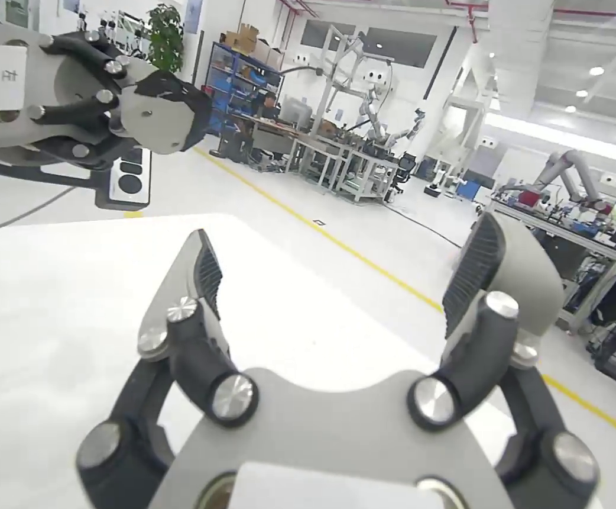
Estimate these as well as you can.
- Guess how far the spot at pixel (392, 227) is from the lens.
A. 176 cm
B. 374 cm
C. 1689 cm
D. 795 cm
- B
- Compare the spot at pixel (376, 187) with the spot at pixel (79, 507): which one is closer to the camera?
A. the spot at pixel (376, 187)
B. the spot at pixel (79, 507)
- B
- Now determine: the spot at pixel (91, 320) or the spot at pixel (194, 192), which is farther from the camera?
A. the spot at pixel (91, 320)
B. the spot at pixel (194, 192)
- B
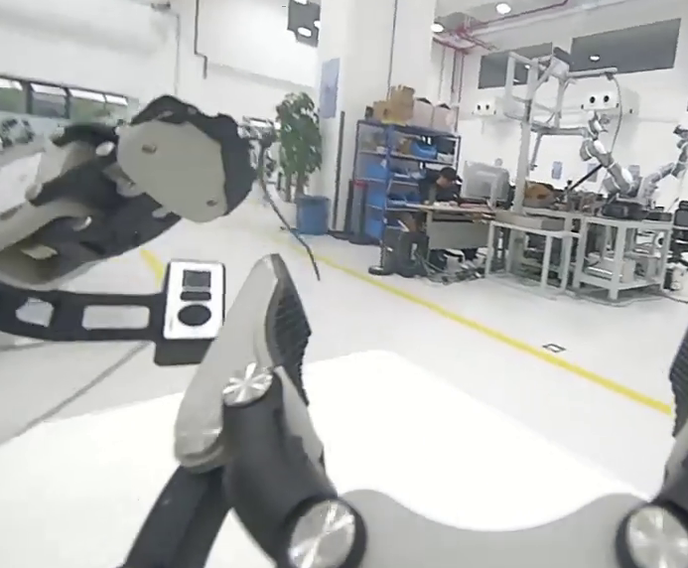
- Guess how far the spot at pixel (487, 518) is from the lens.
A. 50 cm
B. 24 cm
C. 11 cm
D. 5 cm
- A
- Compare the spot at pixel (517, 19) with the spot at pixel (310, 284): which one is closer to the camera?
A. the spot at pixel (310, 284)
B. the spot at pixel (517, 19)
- A
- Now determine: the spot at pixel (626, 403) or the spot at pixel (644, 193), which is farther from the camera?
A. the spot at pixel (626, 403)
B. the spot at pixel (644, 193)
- B
